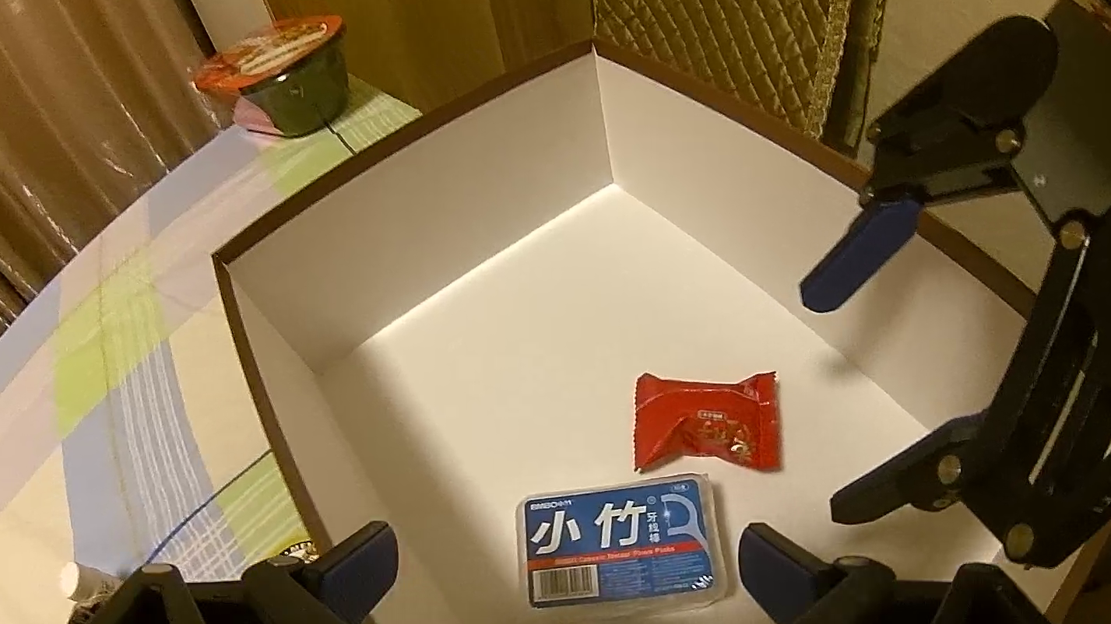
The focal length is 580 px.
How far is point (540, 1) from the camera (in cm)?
78.0
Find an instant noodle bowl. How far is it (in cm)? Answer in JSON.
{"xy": [290, 75], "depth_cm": 43.1}
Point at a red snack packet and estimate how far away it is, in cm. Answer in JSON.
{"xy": [708, 422], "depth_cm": 25.8}
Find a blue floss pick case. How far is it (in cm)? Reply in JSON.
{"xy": [626, 555], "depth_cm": 22.9}
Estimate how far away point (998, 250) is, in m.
0.59
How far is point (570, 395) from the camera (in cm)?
30.9
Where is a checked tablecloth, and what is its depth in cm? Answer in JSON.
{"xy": [99, 359], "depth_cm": 39.6}
